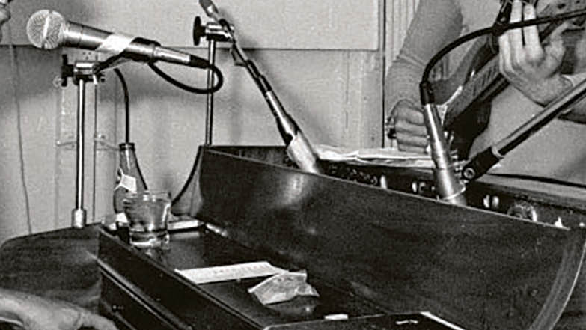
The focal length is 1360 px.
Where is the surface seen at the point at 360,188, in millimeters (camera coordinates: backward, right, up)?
(-2167, 107, -38)

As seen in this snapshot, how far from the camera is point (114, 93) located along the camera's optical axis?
4.42m

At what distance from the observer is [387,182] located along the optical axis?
2578 mm

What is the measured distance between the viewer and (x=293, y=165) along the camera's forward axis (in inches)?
112

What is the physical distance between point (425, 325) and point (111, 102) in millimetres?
2712

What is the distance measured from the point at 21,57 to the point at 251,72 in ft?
5.85

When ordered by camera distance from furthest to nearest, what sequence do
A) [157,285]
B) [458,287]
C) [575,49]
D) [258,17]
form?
[258,17] → [575,49] → [157,285] → [458,287]

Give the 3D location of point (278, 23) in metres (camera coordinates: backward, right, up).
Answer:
(-4.48, -0.05, 0.47)

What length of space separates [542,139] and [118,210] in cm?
100

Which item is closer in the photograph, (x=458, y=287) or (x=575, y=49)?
(x=458, y=287)

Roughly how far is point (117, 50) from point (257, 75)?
1.72 ft

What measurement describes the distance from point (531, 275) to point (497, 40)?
1347 mm

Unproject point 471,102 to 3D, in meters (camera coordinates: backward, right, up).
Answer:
(-3.09, 0.40, 0.14)

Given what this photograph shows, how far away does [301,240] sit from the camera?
2.42 metres

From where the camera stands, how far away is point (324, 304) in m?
2.14

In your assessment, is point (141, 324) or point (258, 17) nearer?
point (141, 324)

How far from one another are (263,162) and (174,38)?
5.50ft

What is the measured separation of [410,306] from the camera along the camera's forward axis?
1990 millimetres

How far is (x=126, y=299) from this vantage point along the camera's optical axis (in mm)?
2745

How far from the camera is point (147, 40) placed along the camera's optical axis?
306cm

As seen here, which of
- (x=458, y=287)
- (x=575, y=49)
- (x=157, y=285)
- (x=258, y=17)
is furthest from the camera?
(x=258, y=17)

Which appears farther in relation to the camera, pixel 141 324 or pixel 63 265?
pixel 63 265

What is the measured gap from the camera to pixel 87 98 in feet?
14.4
